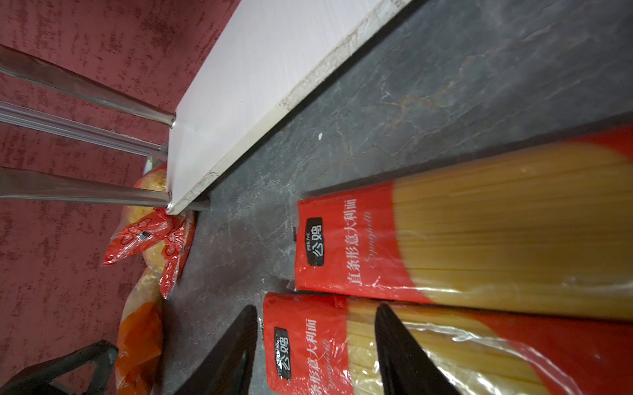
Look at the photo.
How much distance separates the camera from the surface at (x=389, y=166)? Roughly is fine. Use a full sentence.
Seen from the camera, the surface at (x=389, y=166) lies at a depth of 19 cm.
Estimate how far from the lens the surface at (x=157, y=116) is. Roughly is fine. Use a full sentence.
The depth at the surface at (x=157, y=116) is 41 cm.
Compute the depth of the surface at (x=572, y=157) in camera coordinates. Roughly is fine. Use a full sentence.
The camera is separated from the surface at (x=572, y=157) by 11 cm.
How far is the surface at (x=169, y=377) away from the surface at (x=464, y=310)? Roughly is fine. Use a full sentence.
The direct distance between the surface at (x=169, y=377) and the surface at (x=464, y=310) works out to 53 cm.
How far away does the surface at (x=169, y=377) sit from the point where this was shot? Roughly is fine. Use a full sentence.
The distance from the camera to the surface at (x=169, y=377) is 42 cm.
